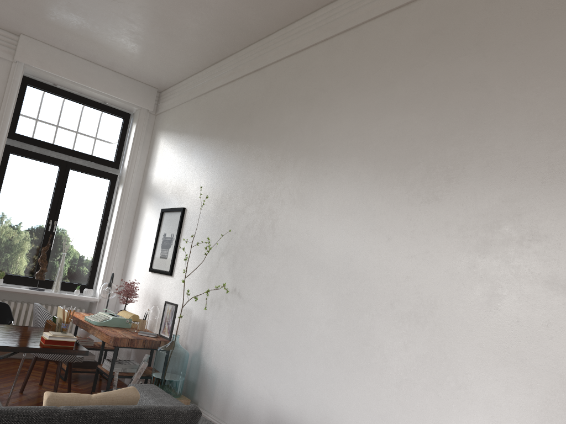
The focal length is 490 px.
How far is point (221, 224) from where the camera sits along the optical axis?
16.5 ft

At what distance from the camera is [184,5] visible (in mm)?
4769

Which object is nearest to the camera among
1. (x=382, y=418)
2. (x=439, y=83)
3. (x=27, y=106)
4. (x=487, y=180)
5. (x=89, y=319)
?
(x=487, y=180)

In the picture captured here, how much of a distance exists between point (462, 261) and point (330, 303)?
1085mm

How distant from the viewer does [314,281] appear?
12.3 feet

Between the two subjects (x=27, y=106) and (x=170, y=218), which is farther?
(x=27, y=106)

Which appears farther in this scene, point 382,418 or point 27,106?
point 27,106

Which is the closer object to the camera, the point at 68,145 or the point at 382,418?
the point at 382,418

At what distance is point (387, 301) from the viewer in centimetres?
316

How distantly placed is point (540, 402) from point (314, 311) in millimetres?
1688

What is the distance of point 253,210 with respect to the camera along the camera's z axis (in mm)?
4631

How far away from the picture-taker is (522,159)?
8.70 feet

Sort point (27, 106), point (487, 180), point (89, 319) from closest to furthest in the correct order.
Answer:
point (487, 180)
point (89, 319)
point (27, 106)

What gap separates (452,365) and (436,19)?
2279mm

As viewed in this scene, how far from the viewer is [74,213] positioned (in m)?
6.81

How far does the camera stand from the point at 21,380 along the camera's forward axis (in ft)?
17.5

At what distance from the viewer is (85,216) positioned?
22.6 feet

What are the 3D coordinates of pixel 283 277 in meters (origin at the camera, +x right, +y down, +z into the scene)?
(0.00, 0.45, 4.06)

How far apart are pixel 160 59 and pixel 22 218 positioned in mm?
2754

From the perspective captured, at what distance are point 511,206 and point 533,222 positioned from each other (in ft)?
0.50

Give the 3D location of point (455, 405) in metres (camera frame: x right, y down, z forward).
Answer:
(0.93, 0.99, 2.65)

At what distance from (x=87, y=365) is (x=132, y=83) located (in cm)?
382

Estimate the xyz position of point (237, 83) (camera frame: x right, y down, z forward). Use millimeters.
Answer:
(-507, -1553, 5444)
